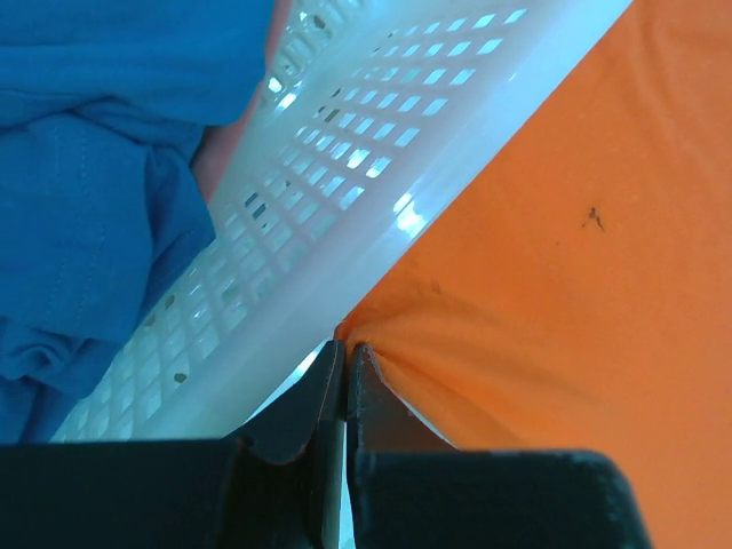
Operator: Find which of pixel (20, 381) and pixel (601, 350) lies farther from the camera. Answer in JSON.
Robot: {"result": "pixel (601, 350)"}
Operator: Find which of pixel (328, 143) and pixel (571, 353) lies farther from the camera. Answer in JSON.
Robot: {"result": "pixel (571, 353)"}
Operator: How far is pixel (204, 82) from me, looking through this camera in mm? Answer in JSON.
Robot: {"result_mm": 124}
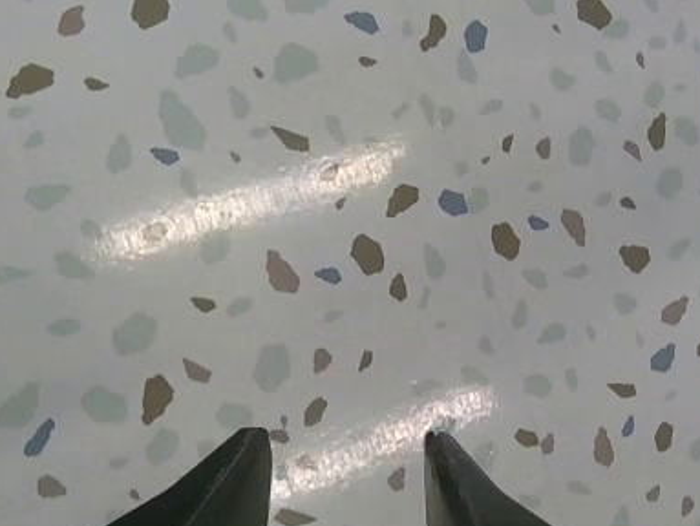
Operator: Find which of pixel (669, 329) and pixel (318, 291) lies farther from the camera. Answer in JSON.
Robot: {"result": "pixel (669, 329)"}
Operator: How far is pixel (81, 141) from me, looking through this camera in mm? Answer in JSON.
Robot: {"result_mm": 292}
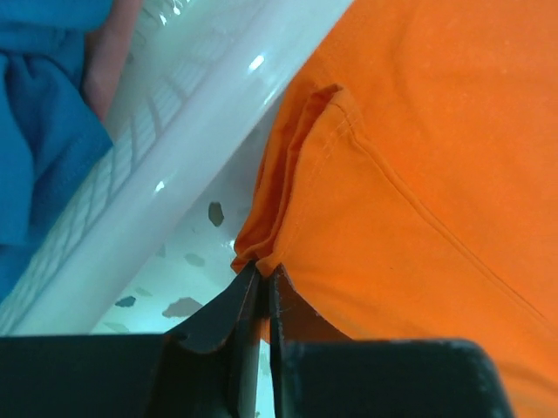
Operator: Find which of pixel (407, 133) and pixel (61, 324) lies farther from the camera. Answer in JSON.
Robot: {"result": "pixel (407, 133)"}
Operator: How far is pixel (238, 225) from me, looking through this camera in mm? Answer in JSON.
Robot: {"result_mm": 190}
